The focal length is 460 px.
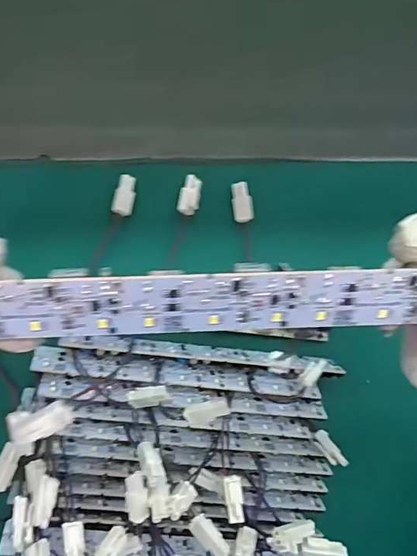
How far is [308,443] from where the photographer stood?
308 millimetres

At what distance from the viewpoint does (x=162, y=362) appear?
0.986 feet

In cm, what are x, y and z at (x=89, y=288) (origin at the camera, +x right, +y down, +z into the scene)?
(-4.1, 0.4, 15.4)

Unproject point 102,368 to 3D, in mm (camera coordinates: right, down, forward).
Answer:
(-70, 60, 288)

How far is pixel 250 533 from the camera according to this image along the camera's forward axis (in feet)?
0.808

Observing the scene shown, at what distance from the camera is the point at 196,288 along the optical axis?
0.527 feet

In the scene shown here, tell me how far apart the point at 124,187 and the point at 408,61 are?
300 mm

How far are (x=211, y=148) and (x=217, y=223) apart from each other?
0.233 meters

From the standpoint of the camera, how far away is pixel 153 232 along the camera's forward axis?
12.53 inches

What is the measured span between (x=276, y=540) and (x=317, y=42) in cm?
45.8

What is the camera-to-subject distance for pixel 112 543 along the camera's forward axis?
216 mm

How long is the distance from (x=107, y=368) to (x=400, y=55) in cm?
38.6

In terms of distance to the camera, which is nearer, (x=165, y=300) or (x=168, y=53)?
(x=165, y=300)

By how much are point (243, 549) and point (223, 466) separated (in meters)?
0.061

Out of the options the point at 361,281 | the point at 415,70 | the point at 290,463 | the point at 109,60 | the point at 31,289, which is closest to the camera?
the point at 31,289

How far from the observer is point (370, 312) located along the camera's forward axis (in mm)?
178

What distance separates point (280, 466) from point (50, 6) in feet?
1.616

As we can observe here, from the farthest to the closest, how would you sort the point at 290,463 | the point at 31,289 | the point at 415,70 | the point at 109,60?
the point at 109,60 > the point at 415,70 > the point at 290,463 > the point at 31,289

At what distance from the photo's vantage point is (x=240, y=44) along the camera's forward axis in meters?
0.527

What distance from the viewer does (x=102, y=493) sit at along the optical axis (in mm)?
263

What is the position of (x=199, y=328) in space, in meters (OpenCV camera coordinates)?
(-0.004, 0.020, 0.169)

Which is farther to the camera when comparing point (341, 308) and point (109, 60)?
point (109, 60)

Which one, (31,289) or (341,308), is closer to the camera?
(31,289)
